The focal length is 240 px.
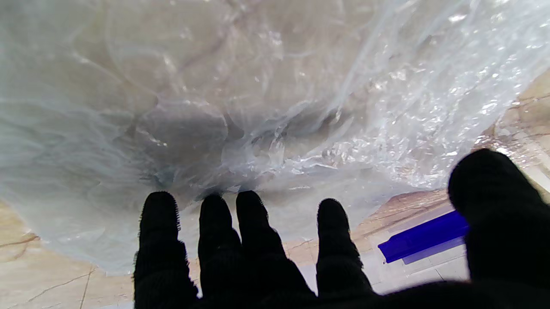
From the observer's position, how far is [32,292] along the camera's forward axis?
0.237 metres

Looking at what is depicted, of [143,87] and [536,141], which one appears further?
[536,141]

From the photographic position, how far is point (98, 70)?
0.263 ft

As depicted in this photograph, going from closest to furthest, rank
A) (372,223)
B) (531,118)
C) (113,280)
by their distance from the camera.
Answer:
(531,118) → (113,280) → (372,223)

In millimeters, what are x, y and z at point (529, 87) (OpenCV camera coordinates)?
(171, -44, 153)

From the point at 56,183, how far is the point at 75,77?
0.059 metres

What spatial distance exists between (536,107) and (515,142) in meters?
0.056

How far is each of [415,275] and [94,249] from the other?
630 mm

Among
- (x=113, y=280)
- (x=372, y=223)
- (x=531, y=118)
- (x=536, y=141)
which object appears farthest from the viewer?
(x=372, y=223)

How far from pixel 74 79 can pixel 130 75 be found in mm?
18

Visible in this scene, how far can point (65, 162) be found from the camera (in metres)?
0.101

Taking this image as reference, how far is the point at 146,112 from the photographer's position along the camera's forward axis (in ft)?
0.307

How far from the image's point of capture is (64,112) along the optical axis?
0.286ft

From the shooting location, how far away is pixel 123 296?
32.4 centimetres

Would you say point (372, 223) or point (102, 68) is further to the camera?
point (372, 223)

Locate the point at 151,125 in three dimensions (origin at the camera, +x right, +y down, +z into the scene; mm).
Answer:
(-51, -12, 98)

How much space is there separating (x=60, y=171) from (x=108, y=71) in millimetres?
58

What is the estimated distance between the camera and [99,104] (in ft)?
0.289

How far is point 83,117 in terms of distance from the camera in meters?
0.090

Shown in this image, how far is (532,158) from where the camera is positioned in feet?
0.850

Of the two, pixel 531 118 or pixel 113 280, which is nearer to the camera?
pixel 531 118

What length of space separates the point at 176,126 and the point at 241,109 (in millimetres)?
28

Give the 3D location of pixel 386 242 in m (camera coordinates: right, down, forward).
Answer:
(0.181, 0.144, 0.378)
